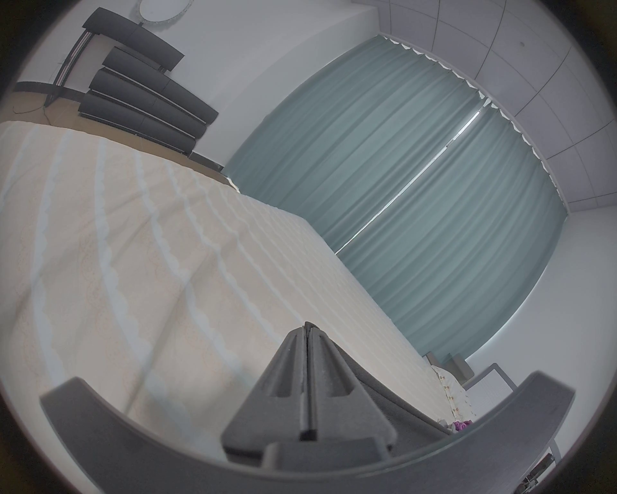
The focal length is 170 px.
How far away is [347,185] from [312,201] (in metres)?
0.339

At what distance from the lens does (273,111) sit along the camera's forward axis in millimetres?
1584

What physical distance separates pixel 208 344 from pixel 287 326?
0.445ft

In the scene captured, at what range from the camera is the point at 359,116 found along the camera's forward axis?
4.257ft

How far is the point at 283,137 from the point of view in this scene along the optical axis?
1571 mm

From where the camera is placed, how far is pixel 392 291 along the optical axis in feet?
4.089

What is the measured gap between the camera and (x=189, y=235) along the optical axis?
0.220 meters

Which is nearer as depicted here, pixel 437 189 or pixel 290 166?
pixel 437 189

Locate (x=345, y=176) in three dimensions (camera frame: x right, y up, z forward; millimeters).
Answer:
(330, 618, 1371)

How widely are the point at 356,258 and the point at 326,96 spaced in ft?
5.549

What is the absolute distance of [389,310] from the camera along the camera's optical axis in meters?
1.248

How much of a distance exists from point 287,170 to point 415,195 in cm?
119.1

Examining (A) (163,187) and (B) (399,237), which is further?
(B) (399,237)

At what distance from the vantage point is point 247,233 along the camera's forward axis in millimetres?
377

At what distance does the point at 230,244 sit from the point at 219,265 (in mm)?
69

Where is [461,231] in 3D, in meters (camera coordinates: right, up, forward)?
(1.261, 0.125, 1.067)

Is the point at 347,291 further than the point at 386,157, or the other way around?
the point at 386,157

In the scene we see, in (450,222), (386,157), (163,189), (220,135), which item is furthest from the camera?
(220,135)

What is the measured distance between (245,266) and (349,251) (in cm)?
116.1

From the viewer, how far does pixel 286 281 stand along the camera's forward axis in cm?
35.7

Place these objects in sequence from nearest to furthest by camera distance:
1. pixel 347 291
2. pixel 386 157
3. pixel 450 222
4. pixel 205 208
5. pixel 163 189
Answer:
pixel 163 189 → pixel 205 208 → pixel 347 291 → pixel 450 222 → pixel 386 157

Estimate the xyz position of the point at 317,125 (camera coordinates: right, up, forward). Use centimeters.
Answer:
(9.8, 121.2, 144.1)

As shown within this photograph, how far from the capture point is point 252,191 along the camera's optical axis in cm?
167.6
